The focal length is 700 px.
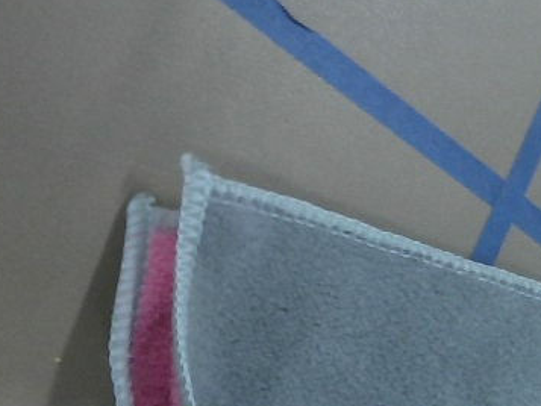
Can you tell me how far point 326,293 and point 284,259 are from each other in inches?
0.66

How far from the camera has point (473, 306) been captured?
0.741ft

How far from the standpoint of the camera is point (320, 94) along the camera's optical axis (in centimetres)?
20.6

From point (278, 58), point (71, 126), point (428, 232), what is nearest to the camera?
point (71, 126)

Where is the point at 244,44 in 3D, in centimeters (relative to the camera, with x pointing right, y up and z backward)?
(-0.7, 4.4, -19.5)

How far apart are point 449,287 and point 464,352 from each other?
2.1 centimetres

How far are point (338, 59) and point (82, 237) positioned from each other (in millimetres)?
91

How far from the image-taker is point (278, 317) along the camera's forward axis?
194 millimetres

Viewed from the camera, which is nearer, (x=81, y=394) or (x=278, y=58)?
(x=81, y=394)

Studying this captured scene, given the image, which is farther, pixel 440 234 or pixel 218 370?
pixel 440 234

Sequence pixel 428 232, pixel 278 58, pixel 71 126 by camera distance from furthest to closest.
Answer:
1. pixel 428 232
2. pixel 278 58
3. pixel 71 126

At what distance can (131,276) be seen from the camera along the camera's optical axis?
6.96 inches

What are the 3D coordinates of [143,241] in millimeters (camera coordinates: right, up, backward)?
(-33, -10, -180)

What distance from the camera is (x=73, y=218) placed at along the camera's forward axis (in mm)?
175

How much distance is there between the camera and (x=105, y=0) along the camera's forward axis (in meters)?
0.177

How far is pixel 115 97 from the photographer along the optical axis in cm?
17.8

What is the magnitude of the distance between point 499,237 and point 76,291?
141mm

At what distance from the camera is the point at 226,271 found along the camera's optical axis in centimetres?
18.7

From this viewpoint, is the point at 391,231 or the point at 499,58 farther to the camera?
the point at 499,58

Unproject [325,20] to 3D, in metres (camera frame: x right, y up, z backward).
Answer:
(0.016, 0.053, -0.207)

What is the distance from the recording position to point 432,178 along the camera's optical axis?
0.226 metres

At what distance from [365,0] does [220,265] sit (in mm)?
91
